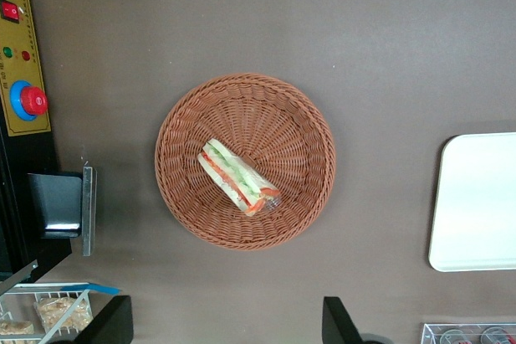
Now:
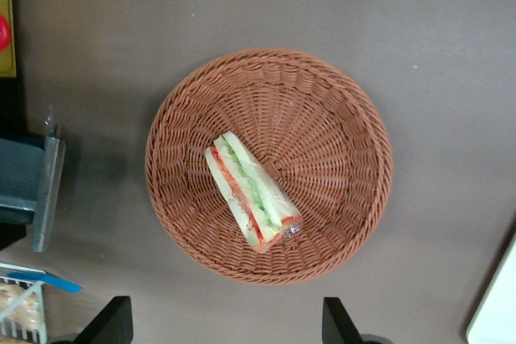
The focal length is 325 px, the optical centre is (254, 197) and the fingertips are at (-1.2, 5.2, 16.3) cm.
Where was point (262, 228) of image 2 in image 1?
[248, 197]
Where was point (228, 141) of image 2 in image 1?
[213, 145]
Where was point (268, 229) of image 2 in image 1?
[252, 197]
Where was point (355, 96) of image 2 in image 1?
[294, 95]
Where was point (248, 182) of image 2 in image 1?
[232, 169]
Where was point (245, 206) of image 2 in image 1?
[233, 185]
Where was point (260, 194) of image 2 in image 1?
[242, 175]
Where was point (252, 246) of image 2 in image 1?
[244, 214]
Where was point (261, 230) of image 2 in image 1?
[248, 199]
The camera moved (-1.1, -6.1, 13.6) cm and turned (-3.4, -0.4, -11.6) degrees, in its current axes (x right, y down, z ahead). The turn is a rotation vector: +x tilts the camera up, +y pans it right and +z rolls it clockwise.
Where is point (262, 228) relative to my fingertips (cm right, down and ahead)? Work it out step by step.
Match in image 1: (248, 197)
Lens distortion: small
Corrected for the turn = (248, 197) rotated by (3.4, 0.4, 11.6) degrees = (252, 177)
Disparity in y = 177 - 228 = -51 px
Pixels from centre = 177 - 197 = -20 px
Depth = (focal length * move down - pixels from centre * move ahead) / disparity = (325 * (-6.1) - (-20) * 13.6) / (-51) = (-1982.5 - (-272)) / (-51) = -1710.5 / (-51) = 33.5 cm
Right of the camera = (x - centre x) * depth / focal length = (262 - 254) * 33.5 / 325 = 0.8 cm
Down from the camera = (y - centre y) * depth / focal length = (228 - 197) * 33.5 / 325 = 3.2 cm
From the fingertips = (right, down, depth) - fingertips = (0.8, 3.2, 33.5) - (-1.2, 5.2, 16.3) = (2.0, -2.0, 17.2) cm
Between the fingers? no
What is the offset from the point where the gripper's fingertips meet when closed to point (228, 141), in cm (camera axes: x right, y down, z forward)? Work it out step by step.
Match in image 1: (213, 145)
Lens distortion: small
Corrected for the turn = (213, 145) rotated by (3.4, 0.4, 11.6) degrees = (228, 118)
Disparity in y = 118 - 141 = -23 px
Pixels from centre = 118 - 197 = -79 px
Depth = (focal length * move down - pixels from centre * move ahead) / disparity = (325 * (-6.1) - (-79) * 13.6) / (-23) = (-1982.5 - (-1074.4)) / (-23) = -908.1 / (-23) = 39.5 cm
Right of the camera = (x - centre x) * depth / focal length = (228 - 254) * 39.5 / 325 = -3.2 cm
Down from the camera = (y - centre y) * depth / focal length = (141 - 197) * 39.5 / 325 = -6.8 cm
From the fingertips = (right, down, depth) - fingertips = (-3.2, -6.8, 39.5) - (-1.2, 5.2, 16.3) = (-2.0, -12.0, 23.2) cm
Between the fingers? no
